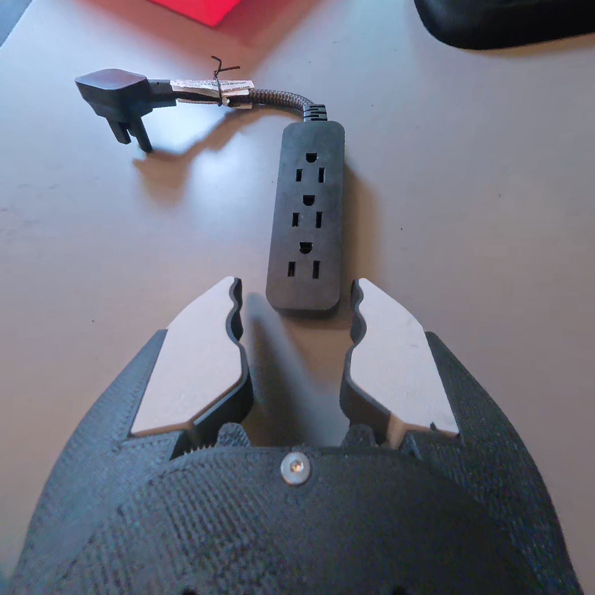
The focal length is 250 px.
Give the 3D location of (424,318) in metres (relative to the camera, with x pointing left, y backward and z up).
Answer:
(-0.071, -0.140, -0.012)

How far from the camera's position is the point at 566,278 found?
137mm

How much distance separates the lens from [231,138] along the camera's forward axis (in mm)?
187

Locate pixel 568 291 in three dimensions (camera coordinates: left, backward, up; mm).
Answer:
(-146, -135, 3)

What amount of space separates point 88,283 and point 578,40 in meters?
0.38

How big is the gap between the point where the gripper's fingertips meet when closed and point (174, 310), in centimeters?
8.0

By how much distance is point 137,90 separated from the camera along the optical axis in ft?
0.52

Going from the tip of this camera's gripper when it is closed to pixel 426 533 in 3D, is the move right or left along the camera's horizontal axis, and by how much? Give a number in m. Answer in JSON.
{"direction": "right", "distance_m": 0.022}

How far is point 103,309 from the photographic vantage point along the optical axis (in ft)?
0.53

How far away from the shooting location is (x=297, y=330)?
0.480 ft

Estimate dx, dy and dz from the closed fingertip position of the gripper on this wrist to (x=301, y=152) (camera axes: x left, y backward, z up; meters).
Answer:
(-0.003, -0.005, 0.077)

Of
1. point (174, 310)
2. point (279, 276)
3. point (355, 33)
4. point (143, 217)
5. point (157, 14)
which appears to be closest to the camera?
point (279, 276)

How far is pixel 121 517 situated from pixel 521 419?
163mm

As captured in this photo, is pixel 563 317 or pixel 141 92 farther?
pixel 141 92

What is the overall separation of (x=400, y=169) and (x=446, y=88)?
0.07 m

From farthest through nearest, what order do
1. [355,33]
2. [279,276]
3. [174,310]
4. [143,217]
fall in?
[355,33] → [143,217] → [174,310] → [279,276]

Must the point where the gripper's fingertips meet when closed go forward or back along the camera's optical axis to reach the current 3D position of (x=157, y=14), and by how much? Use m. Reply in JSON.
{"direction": "forward", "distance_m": 0.089}

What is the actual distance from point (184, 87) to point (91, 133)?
9.8 cm

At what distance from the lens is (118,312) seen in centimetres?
16.1

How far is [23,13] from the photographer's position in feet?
0.84

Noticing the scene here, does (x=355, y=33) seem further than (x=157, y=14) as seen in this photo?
No

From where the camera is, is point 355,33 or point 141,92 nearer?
point 141,92

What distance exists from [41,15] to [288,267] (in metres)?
0.39

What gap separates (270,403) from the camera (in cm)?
13.7

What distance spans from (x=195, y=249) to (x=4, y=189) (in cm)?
17.5

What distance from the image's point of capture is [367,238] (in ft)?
0.51

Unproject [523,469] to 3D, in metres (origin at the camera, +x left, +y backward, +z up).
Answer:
(-0.049, -0.054, -0.037)
